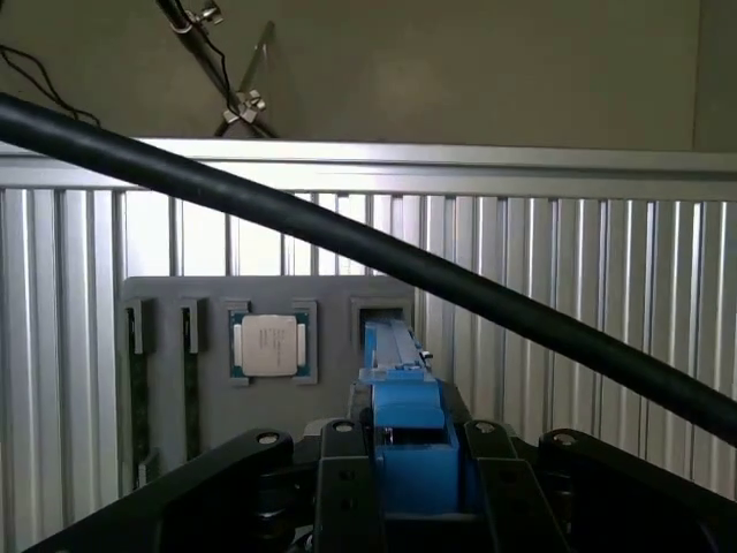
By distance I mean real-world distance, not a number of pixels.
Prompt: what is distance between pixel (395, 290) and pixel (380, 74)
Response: Straight line: 100.8 cm.

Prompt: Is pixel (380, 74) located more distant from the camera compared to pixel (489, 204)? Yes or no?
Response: Yes.

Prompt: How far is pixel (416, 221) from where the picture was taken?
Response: 33.8 cm, roughly.

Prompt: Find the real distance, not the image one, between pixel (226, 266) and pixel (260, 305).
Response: Around 3.9 cm, point to point.

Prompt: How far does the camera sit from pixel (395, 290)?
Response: Looks like 33.0 cm.

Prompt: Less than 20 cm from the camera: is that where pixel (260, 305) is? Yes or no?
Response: No.

